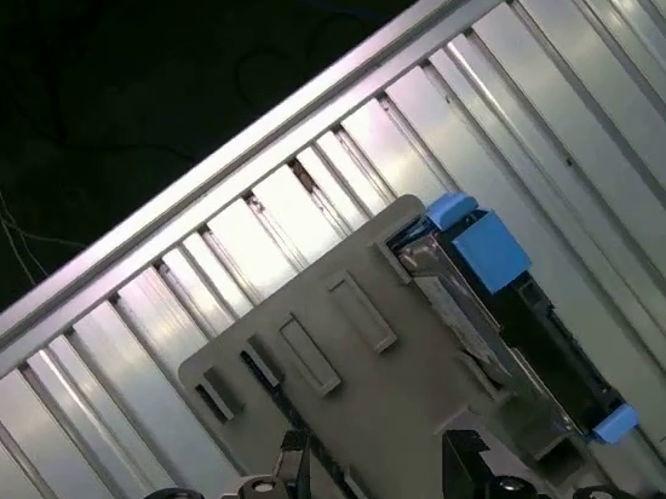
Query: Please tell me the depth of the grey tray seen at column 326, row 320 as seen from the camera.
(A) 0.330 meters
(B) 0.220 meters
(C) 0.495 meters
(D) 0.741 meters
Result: (A)
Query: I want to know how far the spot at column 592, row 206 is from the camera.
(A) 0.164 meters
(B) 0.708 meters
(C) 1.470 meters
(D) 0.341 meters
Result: (D)
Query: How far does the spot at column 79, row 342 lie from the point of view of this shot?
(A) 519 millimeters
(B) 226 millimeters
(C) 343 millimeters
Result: (C)
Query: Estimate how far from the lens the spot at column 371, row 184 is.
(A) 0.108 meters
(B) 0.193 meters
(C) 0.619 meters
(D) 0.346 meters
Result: (D)
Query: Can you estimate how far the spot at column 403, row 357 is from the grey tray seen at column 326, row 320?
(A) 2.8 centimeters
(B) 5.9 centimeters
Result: (B)
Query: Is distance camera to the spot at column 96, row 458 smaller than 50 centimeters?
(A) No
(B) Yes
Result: (B)
